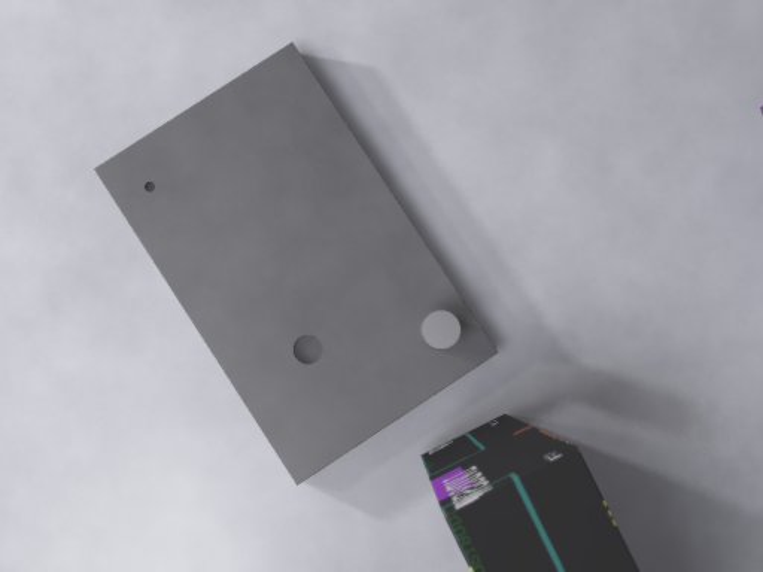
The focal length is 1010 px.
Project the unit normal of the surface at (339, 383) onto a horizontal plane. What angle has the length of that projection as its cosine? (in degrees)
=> 90
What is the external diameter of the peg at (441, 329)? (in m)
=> 0.02
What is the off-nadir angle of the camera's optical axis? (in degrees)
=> 4
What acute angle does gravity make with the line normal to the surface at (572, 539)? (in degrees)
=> 0
